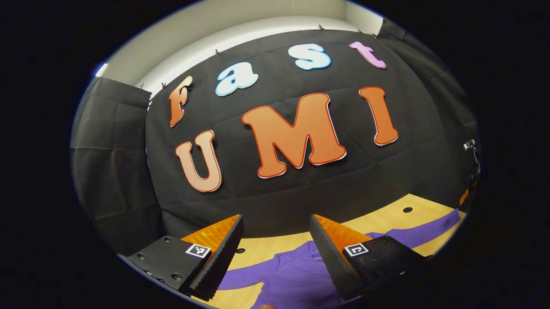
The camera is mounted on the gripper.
The point at (373, 109) and the point at (268, 75) differ in depth, and the closer of them is the point at (373, 109).
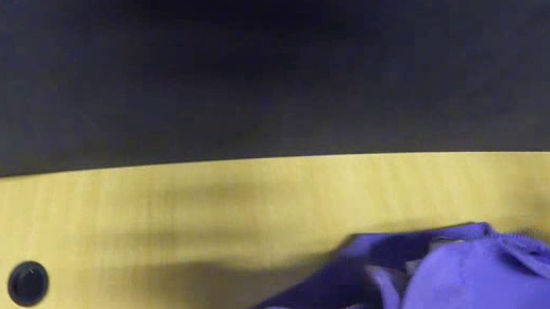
The pale wooden desk near (97, 234) and the point at (509, 171) differ in depth, and the closer of them is the pale wooden desk near (97, 234).
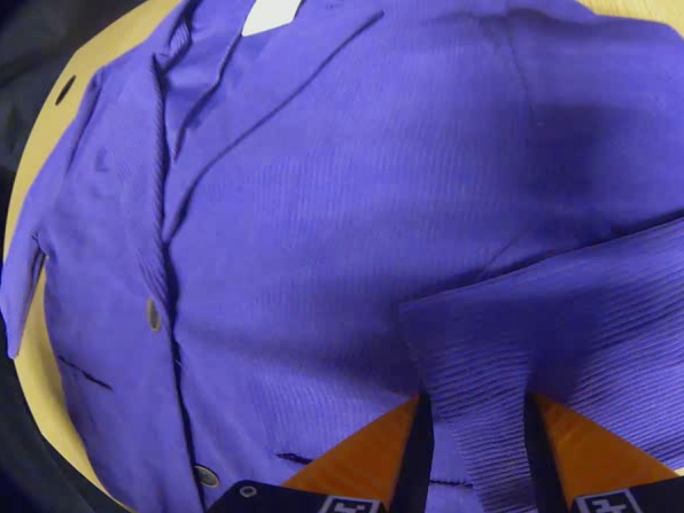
The point at (397, 506) and the point at (621, 37) differ in depth, and the closer of them is the point at (397, 506).
